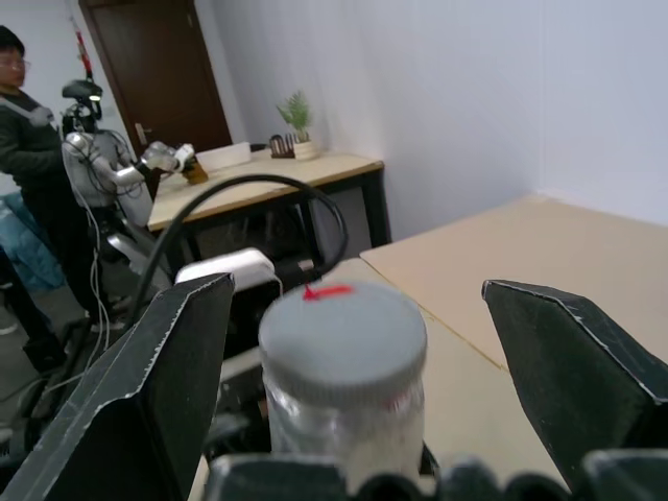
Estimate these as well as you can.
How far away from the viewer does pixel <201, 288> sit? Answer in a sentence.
The camera depth at pixel <201, 288> is 8.3 cm.
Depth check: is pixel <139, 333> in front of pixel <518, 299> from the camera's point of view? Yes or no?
Yes.
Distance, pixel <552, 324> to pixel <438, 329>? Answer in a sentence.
Going straight from pixel <552, 324> to pixel <438, 329> covers 42.4 cm.
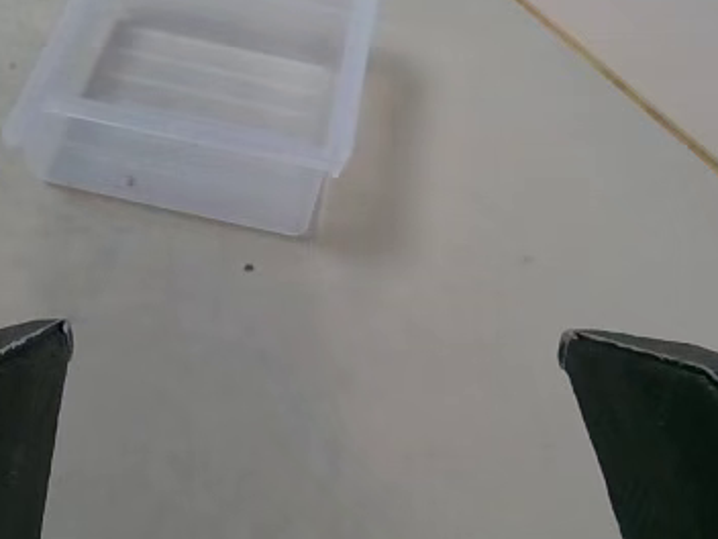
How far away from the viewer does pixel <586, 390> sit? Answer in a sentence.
The camera depth at pixel <586, 390> is 10.2 cm.
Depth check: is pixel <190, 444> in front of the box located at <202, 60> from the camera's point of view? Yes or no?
Yes.
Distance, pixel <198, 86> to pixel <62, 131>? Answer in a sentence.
Going straight from pixel <198, 86> to pixel <62, 131> covers 6.5 cm.
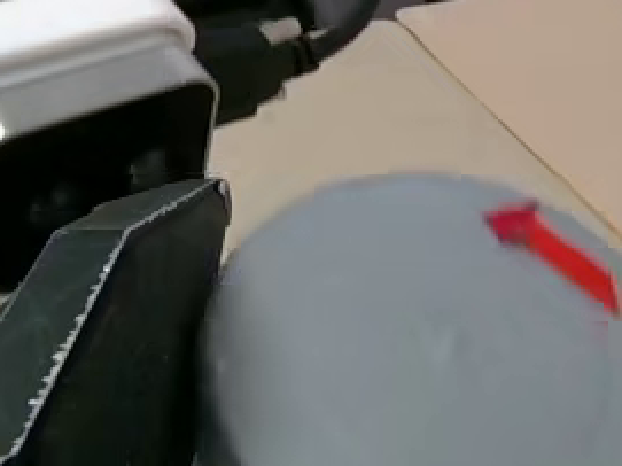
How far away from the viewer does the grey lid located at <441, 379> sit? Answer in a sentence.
The camera depth at the grey lid located at <441, 379> is 8.3 cm.
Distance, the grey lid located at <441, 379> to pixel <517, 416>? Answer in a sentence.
Going straight from the grey lid located at <441, 379> to pixel <517, 416> covers 0.8 cm.
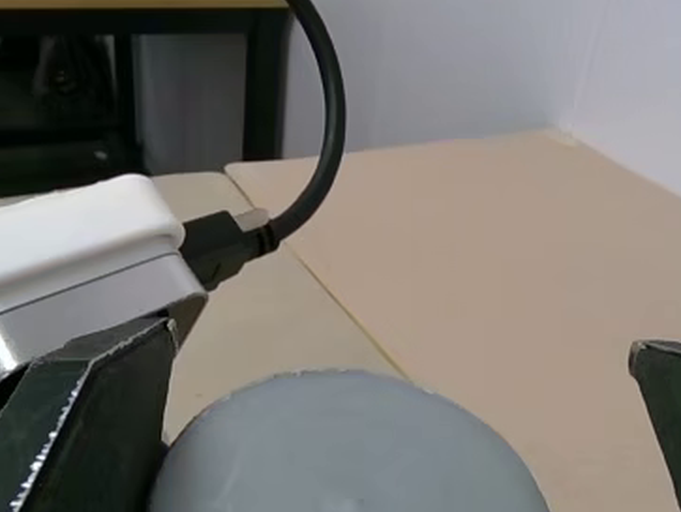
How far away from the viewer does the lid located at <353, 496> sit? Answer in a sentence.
The camera depth at the lid located at <353, 496> is 8.0 cm.
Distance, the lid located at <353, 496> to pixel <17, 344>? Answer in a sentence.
Going straight from the lid located at <353, 496> to pixel <17, 344> covers 6.1 cm.
